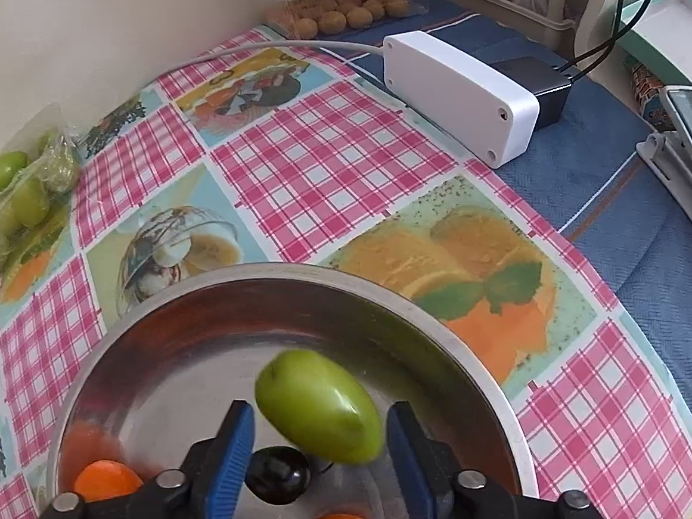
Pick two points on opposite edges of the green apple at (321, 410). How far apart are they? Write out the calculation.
Physical size ≈ 3.3 cm
Opposite edges: (290, 442), (355, 377)
Size in pixels = √((355 - 290)² + (442 - 377)²) = 92 px
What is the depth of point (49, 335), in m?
0.220
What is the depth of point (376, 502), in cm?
14.6
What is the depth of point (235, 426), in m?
0.103
